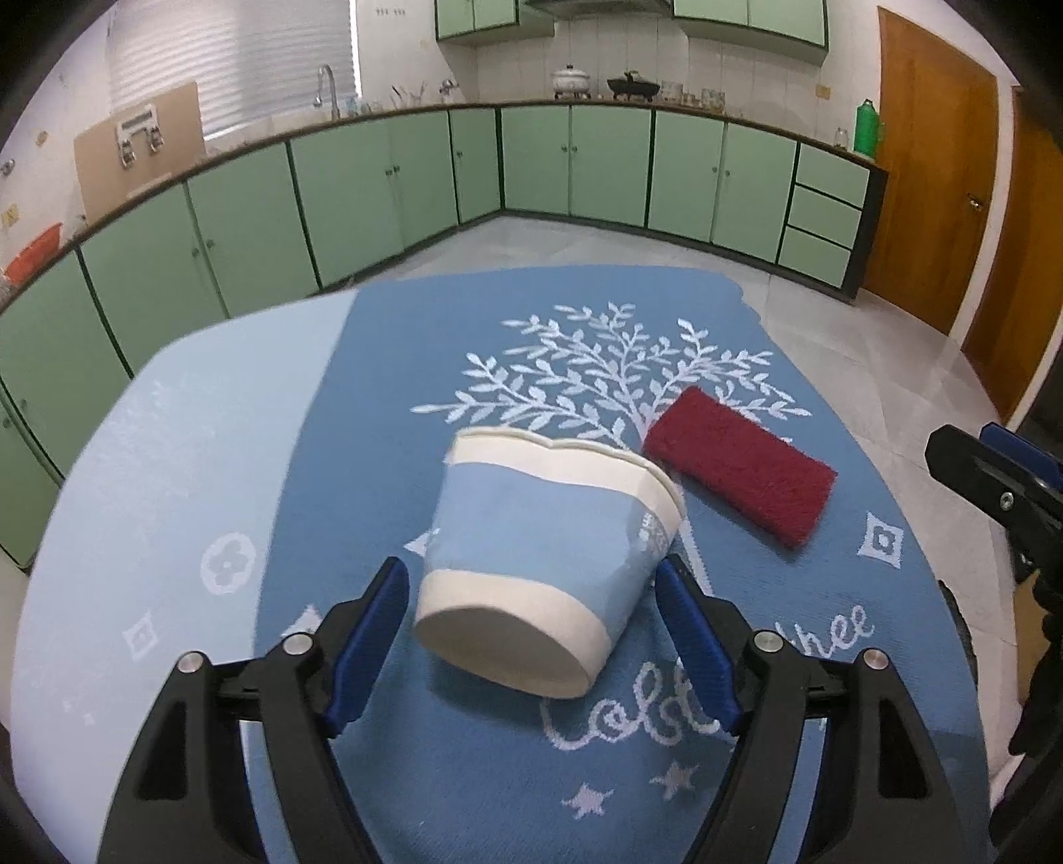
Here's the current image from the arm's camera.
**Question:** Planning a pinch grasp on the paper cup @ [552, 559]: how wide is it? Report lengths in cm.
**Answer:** About 6.3 centimeters.

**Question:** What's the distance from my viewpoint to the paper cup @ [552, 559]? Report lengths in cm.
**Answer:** That's 9.9 centimeters.

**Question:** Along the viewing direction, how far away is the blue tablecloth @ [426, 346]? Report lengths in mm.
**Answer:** Its depth is about 242 millimeters.

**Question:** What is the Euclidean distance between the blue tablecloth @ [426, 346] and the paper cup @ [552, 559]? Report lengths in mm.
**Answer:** The distance is about 185 millimeters.

